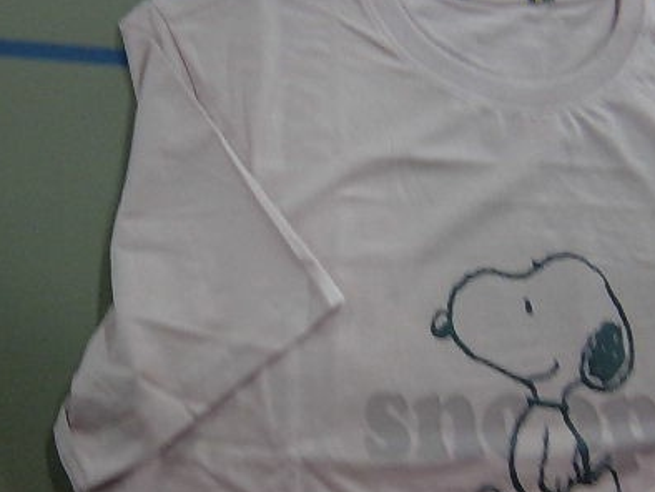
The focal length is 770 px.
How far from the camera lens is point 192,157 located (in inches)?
16.88

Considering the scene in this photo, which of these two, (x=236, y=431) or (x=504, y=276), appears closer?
(x=236, y=431)

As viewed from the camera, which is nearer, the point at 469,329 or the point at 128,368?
the point at 128,368

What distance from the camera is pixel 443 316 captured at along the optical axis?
0.440 meters

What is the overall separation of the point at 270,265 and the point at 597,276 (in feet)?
0.642

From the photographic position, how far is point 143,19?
442 mm

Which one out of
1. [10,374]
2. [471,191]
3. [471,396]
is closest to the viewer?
[10,374]

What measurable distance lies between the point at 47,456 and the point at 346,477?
0.155m

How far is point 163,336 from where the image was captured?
0.404 m

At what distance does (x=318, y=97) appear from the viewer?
1.491 ft

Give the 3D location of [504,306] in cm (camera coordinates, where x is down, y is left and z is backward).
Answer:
(3.5, -10.1, -45.1)

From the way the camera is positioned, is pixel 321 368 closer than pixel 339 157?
Yes

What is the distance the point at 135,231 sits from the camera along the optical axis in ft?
1.357

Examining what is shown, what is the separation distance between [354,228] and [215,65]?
12.3 centimetres

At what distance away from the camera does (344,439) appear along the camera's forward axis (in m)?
0.411

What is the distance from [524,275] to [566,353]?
1.99 inches

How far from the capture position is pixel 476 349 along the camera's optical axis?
44.1 cm

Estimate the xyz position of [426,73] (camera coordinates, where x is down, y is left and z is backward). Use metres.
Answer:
(-0.103, -0.059, -0.474)

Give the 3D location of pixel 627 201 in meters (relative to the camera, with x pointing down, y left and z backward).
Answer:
(-0.026, -0.181, -0.483)

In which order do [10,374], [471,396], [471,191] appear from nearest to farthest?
[10,374]
[471,396]
[471,191]

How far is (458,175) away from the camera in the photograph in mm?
463

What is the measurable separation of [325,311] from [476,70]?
0.179 m
